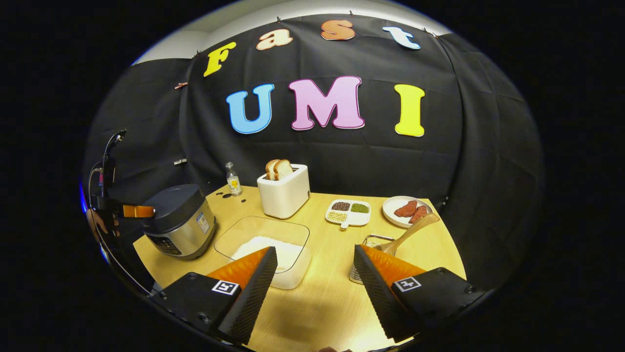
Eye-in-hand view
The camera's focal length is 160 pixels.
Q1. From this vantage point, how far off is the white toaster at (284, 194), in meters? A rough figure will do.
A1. Roughly 0.52 meters.

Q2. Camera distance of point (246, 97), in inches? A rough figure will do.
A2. Roughly 28 inches.

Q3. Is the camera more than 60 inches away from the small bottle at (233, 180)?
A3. No.

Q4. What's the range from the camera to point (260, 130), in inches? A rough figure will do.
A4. Roughly 31 inches.

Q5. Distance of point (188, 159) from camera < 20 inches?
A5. No.

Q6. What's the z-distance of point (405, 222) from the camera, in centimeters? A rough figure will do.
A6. Roughly 46 centimeters.

